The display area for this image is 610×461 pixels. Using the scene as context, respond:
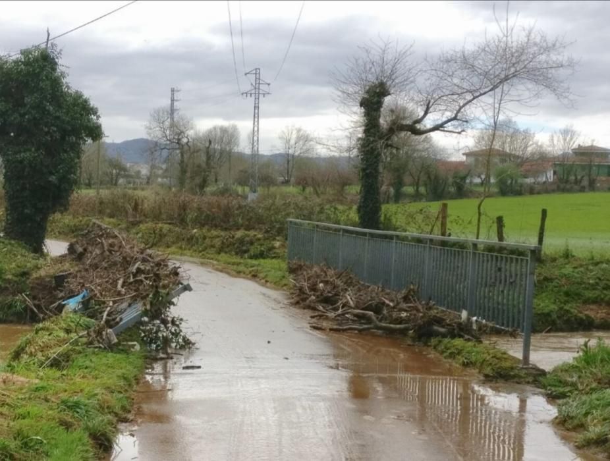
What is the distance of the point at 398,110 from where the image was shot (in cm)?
2419

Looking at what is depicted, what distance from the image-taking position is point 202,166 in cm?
4769

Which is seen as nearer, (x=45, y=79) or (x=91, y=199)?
(x=45, y=79)

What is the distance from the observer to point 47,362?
28.1 ft

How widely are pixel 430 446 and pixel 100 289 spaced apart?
6.51 metres

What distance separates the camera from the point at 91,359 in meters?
8.91

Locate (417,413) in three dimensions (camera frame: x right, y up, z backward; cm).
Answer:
(116, -188, -762)

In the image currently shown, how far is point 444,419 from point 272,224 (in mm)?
21090

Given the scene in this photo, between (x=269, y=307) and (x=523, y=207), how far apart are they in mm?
24242

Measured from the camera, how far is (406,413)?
7625 millimetres

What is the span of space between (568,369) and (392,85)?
53.0ft

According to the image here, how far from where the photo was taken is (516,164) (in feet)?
105

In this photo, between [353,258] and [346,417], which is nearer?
[346,417]

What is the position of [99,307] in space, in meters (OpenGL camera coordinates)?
(-3.00, -1.12, -10.90)

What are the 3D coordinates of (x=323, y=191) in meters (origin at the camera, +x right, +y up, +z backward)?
(0.94, 1.96, -37.38)

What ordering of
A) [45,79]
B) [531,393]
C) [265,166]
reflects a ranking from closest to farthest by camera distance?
[531,393] < [45,79] < [265,166]

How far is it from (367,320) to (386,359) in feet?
7.47

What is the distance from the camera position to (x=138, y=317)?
417 inches

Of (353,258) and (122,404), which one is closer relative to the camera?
(122,404)

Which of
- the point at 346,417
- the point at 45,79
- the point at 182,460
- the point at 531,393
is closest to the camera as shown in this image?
the point at 182,460

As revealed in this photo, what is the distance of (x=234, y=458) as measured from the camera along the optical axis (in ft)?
19.9

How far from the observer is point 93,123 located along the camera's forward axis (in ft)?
68.7

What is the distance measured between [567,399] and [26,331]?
29.6ft
